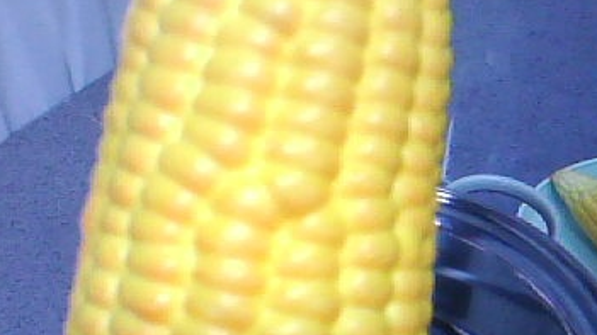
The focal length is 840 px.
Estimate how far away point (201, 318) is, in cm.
9.1
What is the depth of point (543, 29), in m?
0.767
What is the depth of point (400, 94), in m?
0.095
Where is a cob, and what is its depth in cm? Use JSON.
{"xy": [264, 165], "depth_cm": 9.1}
